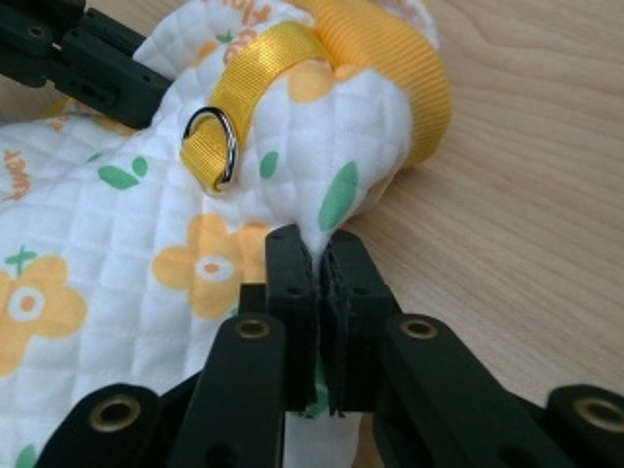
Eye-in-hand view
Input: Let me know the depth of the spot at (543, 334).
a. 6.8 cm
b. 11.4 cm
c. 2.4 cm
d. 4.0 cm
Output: b
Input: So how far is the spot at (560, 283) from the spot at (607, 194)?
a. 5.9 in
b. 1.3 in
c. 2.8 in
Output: b
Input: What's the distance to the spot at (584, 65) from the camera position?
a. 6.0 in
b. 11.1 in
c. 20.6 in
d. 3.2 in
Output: a
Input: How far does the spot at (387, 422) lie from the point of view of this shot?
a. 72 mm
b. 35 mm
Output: a
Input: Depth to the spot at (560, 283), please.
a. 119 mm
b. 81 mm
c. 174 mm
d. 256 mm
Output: a
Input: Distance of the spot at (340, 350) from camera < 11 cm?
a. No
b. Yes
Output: b
